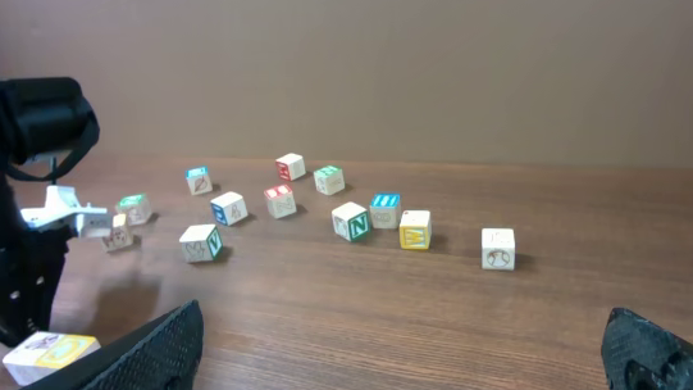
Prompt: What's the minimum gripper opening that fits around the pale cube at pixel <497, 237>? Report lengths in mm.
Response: 30 mm or so.

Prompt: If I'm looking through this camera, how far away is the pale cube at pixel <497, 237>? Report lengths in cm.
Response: I'd estimate 39.8 cm.

